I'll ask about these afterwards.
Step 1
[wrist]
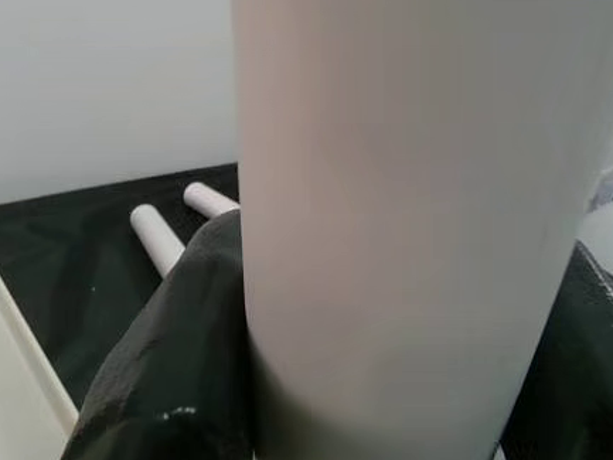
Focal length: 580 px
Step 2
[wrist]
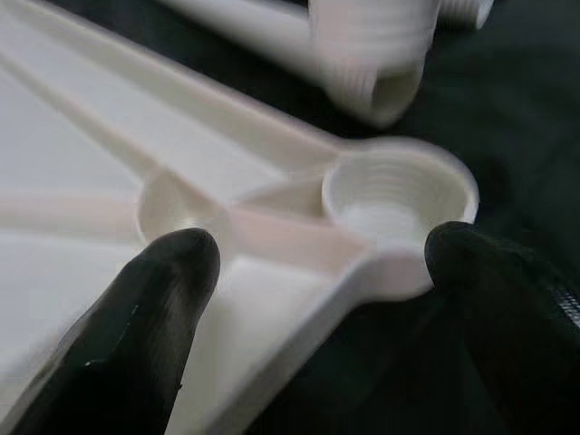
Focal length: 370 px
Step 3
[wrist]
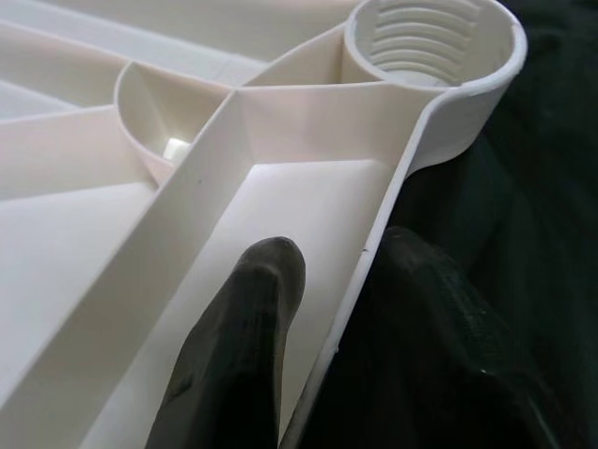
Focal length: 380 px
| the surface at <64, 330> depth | 0.103 m |
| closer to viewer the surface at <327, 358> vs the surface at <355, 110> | the surface at <327, 358> |
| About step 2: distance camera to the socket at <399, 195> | 0.142 m |
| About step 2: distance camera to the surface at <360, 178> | 0.145 m |
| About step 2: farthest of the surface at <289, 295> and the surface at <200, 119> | the surface at <200, 119> |
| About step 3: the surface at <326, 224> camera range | 0.138 m |
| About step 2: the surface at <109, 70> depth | 0.231 m |
